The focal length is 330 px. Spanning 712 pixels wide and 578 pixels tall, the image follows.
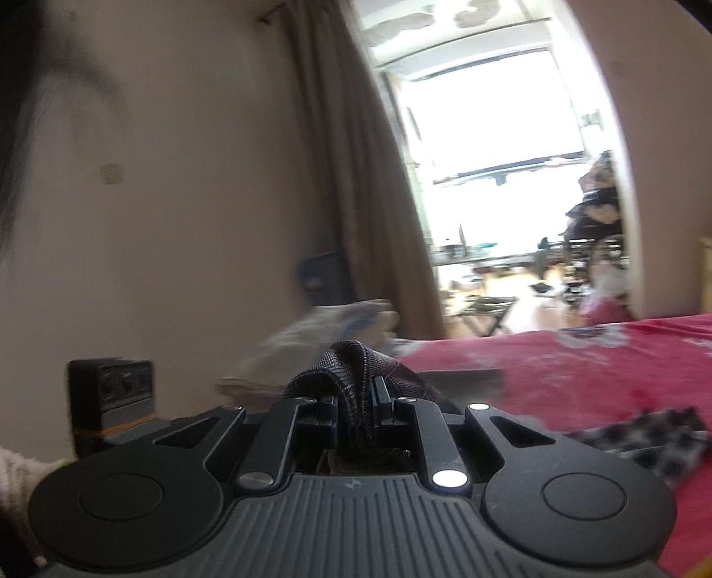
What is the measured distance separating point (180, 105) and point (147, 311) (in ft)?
3.288

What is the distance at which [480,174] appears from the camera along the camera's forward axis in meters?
2.805

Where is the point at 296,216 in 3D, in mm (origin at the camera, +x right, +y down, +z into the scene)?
(-357, -542, 1887)

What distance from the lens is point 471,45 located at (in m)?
2.248

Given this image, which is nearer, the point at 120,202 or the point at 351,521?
the point at 351,521

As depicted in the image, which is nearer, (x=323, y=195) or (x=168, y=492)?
(x=168, y=492)

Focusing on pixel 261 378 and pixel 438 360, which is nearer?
pixel 261 378

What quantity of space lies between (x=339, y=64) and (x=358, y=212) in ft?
2.992

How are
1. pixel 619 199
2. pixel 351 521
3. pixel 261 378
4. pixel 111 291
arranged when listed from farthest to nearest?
1. pixel 619 199
2. pixel 111 291
3. pixel 261 378
4. pixel 351 521

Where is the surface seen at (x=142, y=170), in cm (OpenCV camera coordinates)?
(-91.1, -58.3, 110.0)

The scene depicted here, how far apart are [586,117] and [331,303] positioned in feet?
8.805

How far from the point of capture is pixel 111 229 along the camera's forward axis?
100.5 cm

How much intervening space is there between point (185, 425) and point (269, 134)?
197.8cm

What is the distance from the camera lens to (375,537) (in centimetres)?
4.4

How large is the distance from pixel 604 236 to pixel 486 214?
1.358 m

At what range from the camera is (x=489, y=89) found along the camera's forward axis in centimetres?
252.9

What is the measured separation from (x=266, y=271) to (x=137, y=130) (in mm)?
992

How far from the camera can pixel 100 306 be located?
0.967 metres

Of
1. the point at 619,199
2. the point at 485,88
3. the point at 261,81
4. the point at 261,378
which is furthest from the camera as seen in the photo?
the point at 485,88

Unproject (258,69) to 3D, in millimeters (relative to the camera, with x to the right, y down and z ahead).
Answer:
(-616, -1493, 1607)

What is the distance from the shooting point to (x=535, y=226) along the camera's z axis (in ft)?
8.659

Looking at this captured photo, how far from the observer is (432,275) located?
5.870ft

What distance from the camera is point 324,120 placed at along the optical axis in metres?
1.680
